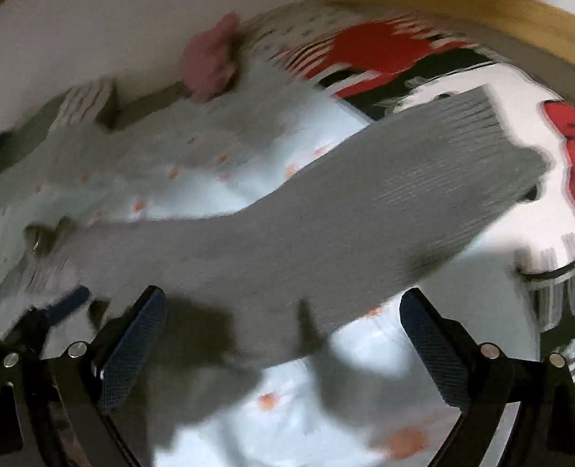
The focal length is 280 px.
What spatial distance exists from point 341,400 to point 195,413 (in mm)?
115

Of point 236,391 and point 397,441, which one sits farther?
point 236,391

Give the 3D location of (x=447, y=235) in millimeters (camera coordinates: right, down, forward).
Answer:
(102, 2, 159)

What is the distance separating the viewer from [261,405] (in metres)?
0.176

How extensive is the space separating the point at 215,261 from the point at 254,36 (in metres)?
0.629

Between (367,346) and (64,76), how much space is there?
1.354 meters

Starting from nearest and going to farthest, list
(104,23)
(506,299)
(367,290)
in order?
1. (506,299)
2. (367,290)
3. (104,23)

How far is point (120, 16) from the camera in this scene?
0.672m

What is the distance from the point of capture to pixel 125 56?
2.631ft

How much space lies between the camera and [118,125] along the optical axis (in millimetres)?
776

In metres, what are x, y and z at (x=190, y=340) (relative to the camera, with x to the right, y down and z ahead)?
(-0.082, 0.093, 0.220)

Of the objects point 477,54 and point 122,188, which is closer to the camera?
point 477,54

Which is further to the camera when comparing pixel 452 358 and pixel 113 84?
pixel 113 84

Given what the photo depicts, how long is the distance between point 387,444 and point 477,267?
12.0 cm

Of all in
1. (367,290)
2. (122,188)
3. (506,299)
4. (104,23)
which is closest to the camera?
(506,299)

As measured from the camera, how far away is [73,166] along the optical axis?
1.674ft

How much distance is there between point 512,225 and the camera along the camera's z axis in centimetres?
13.4

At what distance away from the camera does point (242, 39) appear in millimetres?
628

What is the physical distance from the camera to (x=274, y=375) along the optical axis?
183 mm

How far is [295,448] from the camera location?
0.148 meters

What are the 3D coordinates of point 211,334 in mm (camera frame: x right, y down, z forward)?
(-63, 84, 219)

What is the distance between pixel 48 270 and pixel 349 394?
0.471 m

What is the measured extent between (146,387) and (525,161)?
0.348 m
